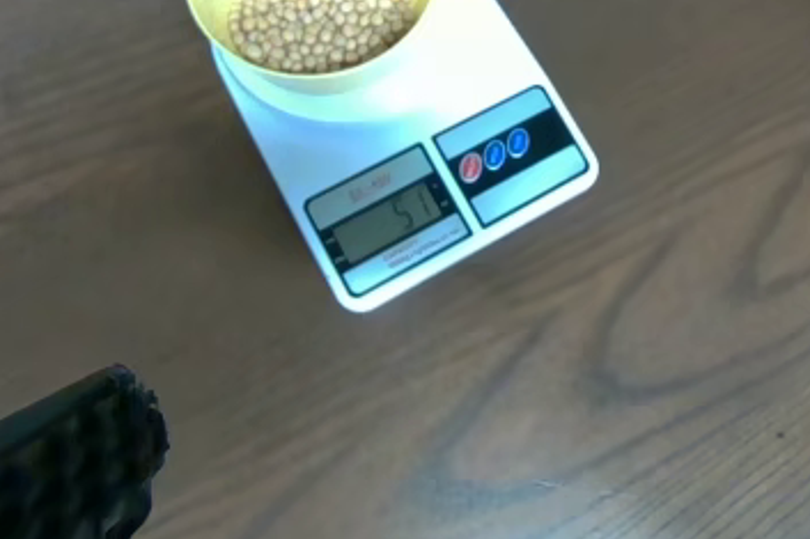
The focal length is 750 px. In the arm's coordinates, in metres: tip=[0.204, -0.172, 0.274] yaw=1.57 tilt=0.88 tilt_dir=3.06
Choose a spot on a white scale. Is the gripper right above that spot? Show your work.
White scale: pixel (421, 161)
Where the gripper would land: (453, 470)
Offset right in the picture ~ -0.023 m
Offset up in the picture ~ 0.145 m
Picture right, in the arm's axes = (cos(yaw), sin(yaw)) = (cos(1.57), sin(1.57)) = (0.001, 1.000)
Picture up, in the arm's axes = (-sin(yaw), cos(yaw)) = (-1.000, 0.001)
Move = offset right * picture right + offset up * picture up = -0.023 * (0.001, 1.000) + 0.145 * (-1.000, 0.001) = (-0.145, -0.023) m
Target = tip + move = (0.204, -0.172) + (-0.145, -0.023) = (0.059, -0.195) m
Length of the move = sqrt((-0.145)**2 + (-0.023)**2) = 0.147 m
Lined up (within 0.02 m)? 0.147 >= 0.02, so no
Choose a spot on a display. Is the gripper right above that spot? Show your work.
Display: pixel (405, 212)
Where the gripper would land: (453, 470)
Offset right in the picture ~ -0.029 m
Offset up in the picture ~ 0.120 m
Picture right, in the arm's axes = (cos(yaw), sin(yaw)) = (cos(1.57), sin(1.57)) = (0.001, 1.000)
Picture up, in the arm's axes = (-sin(yaw), cos(yaw)) = (-1.000, 0.001)
Move = offset right * picture right + offset up * picture up = -0.029 * (0.001, 1.000) + 0.120 * (-1.000, 0.001) = (-0.120, -0.029) m
Target = tip + move = (0.204, -0.172) + (-0.120, -0.029) = (0.084, -0.201) m
Length of the move = sqrt((-0.120)**2 + (-0.029)**2) = 0.123 m
Lined up (within 0.02 m)? 0.123 >= 0.02, so no
